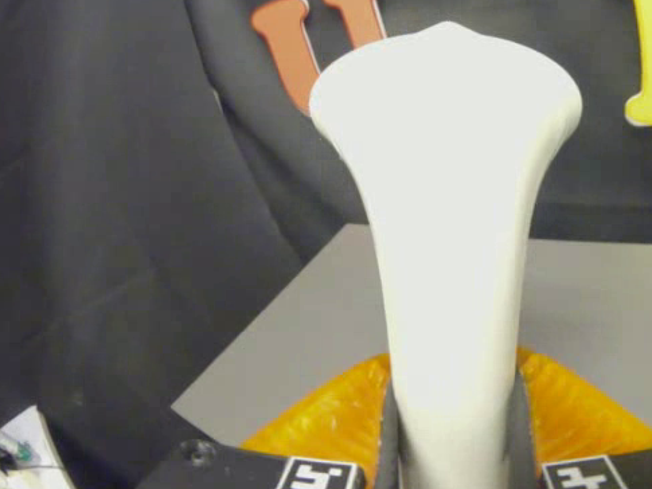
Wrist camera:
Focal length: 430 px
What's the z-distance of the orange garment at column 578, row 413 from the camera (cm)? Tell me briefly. It's roughly 9.0 cm from the lens.
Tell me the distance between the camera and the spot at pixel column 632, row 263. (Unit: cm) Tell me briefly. About 29.4 cm.
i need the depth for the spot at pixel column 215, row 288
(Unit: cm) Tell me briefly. That's 93.6 cm.
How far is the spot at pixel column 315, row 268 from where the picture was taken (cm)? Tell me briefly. The depth is 46.4 cm.
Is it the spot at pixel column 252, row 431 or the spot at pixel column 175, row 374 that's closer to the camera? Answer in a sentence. The spot at pixel column 252, row 431 is the nearer one.
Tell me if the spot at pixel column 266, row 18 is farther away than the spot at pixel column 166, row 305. no
